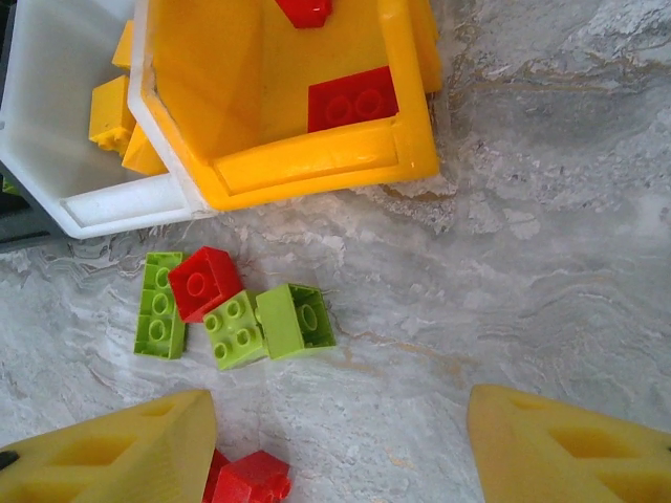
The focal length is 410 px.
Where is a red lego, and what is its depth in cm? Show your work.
Location: (204, 281)
Edges: (176, 303), (232, 261)
Apparent span = √((232 − 176)² + (303 − 261)²) = 70 px
Physical span ≈ 3.8 cm
Distance = focal length × physical span ÷ apparent span = 410 × 3.8 ÷ 70 = 22.3 cm
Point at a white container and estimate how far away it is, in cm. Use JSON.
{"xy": [63, 157], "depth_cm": 25.8}
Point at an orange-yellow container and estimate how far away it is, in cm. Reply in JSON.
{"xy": [316, 157], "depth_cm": 18.3}
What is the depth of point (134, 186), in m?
0.228
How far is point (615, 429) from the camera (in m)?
0.069
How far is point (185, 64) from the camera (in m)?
0.195
